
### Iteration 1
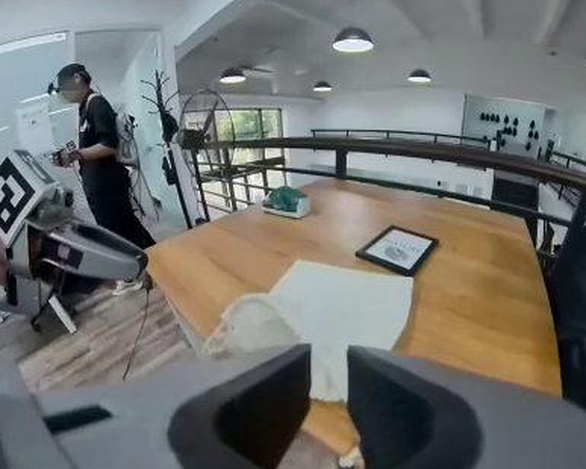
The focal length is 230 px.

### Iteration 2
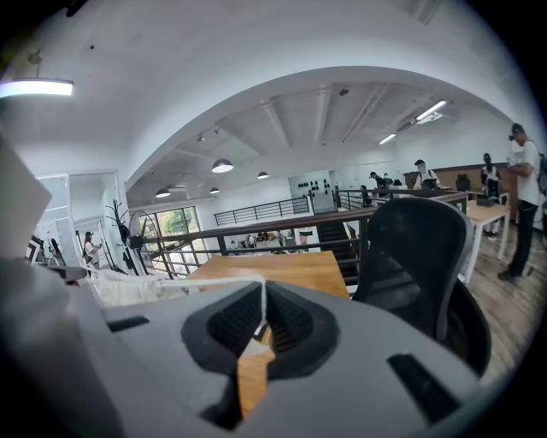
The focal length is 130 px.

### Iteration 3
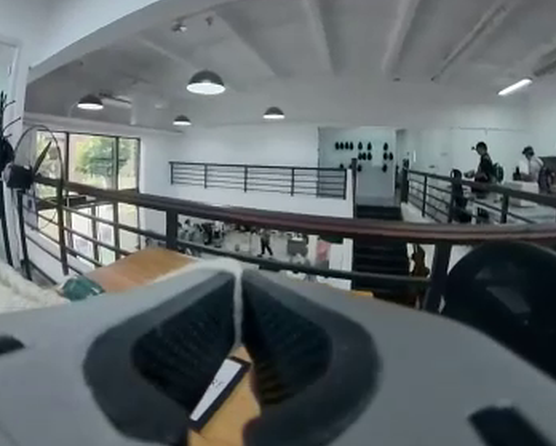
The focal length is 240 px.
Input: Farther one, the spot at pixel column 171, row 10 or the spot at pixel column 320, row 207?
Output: The spot at pixel column 320, row 207.
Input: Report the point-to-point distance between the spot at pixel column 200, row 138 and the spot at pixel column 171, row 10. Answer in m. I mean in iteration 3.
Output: 6.63 m.
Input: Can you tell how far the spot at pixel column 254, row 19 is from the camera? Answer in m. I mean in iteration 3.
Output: 3.07 m.
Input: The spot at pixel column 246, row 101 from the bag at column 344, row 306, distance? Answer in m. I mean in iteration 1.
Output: 6.92 m.
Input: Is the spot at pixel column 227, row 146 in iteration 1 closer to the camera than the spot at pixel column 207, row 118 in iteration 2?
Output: No.
